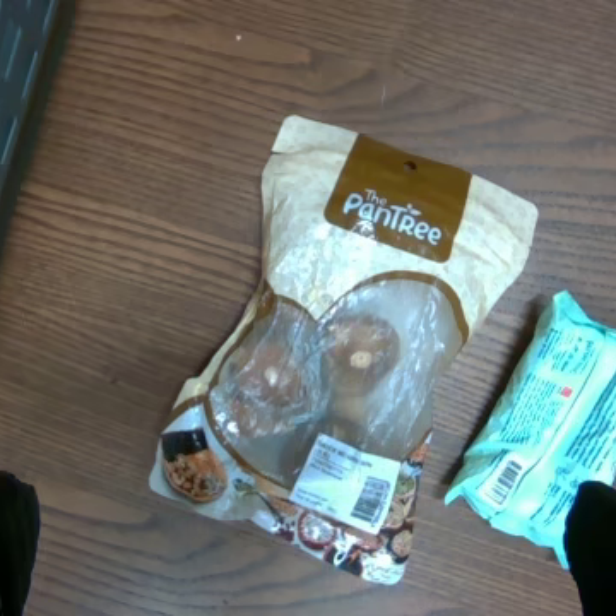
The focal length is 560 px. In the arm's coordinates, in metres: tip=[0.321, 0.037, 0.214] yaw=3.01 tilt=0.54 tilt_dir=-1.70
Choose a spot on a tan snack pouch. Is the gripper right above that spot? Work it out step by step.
Tan snack pouch: at (296, 437)
Spot straight below the gripper: (294, 406)
Gap right in the image ≈ 0.001 m
Gap up in the image ≈ -0.016 m
Image right, in the arm's axes = (cos(yaw), sin(yaw)) = (cos(3.01), sin(3.01)) = (-0.991, 0.131)
Image up, in the arm's axes = (-sin(yaw), cos(yaw)) = (-0.131, -0.991)
Move = gap right × image right + gap up × image up = 0.001 × (-0.991, 0.131) + (-0.016) × (-0.131, -0.991) = (0.001, 0.016) m
New position = tip + move = (0.321, 0.037) + (0.001, 0.016) = (0.322, 0.053) m
Length of the move = √(0.001² + 0.016²) = 0.016 m
Lined up (within 0.02 m)? 0.016 < 0.02, so yes
